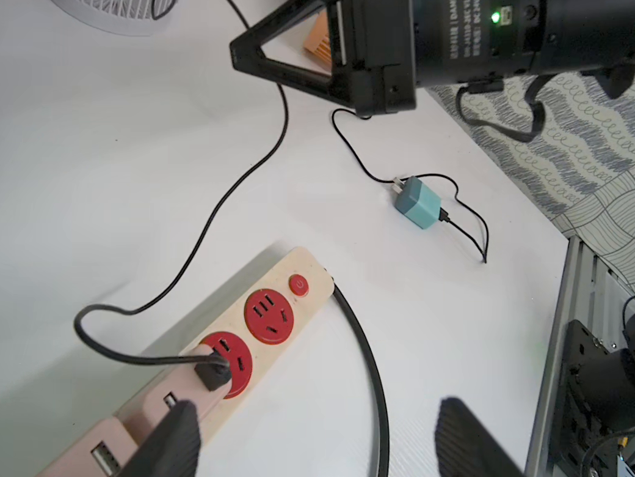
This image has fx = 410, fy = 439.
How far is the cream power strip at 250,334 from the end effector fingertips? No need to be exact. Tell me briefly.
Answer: 175 mm.
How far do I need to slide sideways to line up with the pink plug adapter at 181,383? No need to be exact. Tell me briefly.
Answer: Just about 61 mm left.
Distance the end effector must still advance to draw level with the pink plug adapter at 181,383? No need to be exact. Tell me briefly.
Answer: The pink plug adapter at 181,383: 63 mm.
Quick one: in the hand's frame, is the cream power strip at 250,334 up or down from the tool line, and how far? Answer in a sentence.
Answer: It's 106 mm down in the gripper's frame.
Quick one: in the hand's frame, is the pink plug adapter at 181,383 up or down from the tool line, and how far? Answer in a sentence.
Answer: It's 64 mm down in the gripper's frame.
